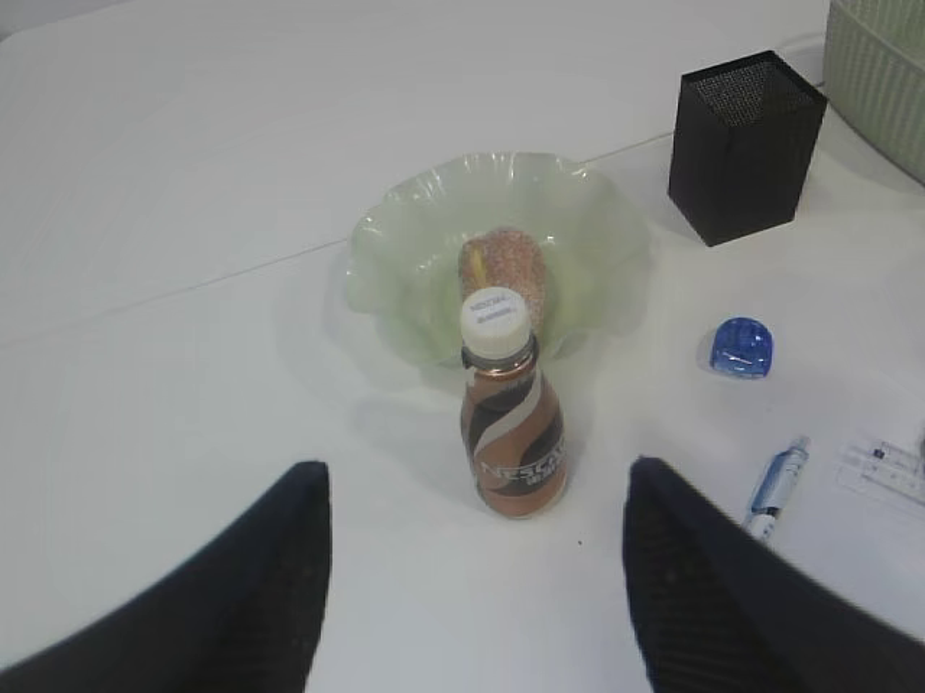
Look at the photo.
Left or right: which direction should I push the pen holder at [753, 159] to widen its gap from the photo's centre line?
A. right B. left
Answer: A.
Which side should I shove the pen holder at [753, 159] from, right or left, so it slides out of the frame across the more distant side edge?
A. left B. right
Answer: B.
